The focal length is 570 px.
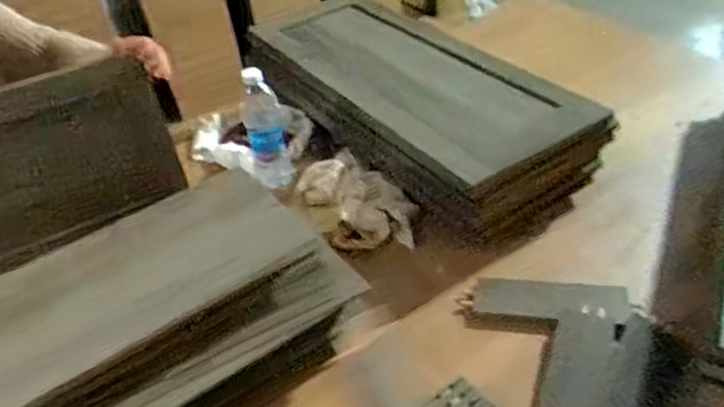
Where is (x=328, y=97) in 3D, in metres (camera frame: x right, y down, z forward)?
(-0.064, -0.201, 1.095)

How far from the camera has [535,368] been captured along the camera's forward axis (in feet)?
2.391

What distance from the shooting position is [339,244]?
0.951 m

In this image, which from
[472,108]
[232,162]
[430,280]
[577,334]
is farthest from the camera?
[232,162]

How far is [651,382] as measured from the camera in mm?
605

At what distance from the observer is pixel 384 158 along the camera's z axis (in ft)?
3.397

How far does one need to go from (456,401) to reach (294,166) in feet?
2.100

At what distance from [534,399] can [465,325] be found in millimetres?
126

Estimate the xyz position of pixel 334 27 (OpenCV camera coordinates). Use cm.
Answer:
(-6.1, -38.6, 126.1)

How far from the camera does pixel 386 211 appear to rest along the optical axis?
93.2 centimetres

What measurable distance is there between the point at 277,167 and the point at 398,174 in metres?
0.247

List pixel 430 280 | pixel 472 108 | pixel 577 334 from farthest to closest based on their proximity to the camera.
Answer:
pixel 472 108, pixel 430 280, pixel 577 334

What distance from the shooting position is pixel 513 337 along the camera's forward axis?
745mm

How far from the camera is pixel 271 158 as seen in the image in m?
1.041

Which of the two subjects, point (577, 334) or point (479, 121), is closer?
point (577, 334)

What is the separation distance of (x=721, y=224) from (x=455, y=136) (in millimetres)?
480

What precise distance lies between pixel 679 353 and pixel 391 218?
47.6 cm

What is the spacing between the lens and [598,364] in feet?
2.195

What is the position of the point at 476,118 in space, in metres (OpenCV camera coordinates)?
(0.203, -0.150, 1.014)

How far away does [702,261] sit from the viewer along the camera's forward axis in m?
0.842

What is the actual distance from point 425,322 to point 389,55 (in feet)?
1.907

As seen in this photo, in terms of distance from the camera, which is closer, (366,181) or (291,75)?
(366,181)

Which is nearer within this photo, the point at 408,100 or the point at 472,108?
the point at 472,108
